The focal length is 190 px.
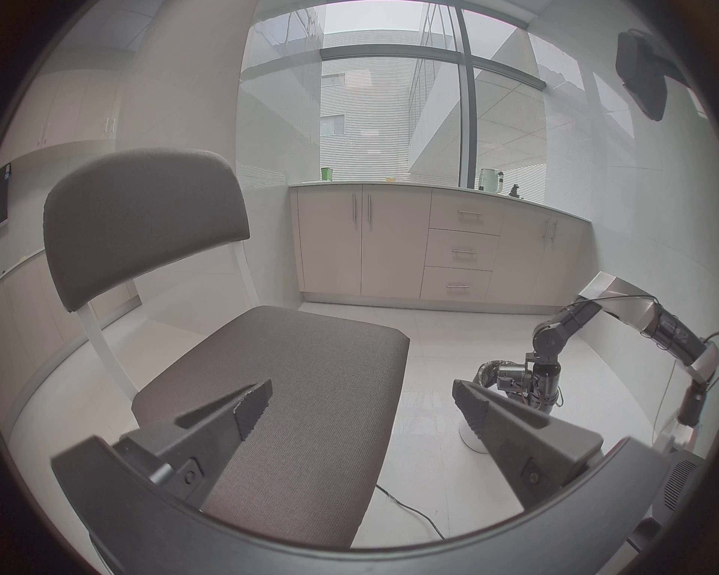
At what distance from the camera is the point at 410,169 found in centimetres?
135.9

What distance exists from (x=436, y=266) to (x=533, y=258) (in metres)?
0.682

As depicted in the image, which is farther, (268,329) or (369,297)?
(369,297)

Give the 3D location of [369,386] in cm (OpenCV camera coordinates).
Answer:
(1.3, 12.9, 23.5)

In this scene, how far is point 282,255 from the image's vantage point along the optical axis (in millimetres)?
1004

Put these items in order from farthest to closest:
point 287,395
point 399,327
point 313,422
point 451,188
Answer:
point 399,327 > point 451,188 > point 287,395 > point 313,422

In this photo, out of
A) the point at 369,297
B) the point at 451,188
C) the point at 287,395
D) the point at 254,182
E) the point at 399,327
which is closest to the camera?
the point at 287,395

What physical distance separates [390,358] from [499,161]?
1.831 metres

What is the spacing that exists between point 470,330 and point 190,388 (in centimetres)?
126.7

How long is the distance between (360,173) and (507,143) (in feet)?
4.172

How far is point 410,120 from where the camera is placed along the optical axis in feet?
3.950

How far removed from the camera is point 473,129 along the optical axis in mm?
1052

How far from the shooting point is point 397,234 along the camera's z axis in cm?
105.0

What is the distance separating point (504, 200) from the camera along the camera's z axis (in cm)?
88.0

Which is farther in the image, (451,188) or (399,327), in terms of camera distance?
(399,327)

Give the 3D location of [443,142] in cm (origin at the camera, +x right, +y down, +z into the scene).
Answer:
(64.6, -111.0, 120.1)

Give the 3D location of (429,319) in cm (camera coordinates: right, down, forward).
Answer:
(44.7, 20.6, 118.4)

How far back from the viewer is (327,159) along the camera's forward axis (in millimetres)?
1399

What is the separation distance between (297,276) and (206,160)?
0.977 meters

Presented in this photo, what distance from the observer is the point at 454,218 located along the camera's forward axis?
0.971 metres

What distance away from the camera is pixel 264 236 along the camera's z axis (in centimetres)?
82.3

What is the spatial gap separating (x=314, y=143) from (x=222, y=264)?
1.113m

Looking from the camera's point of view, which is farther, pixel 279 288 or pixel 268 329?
pixel 279 288
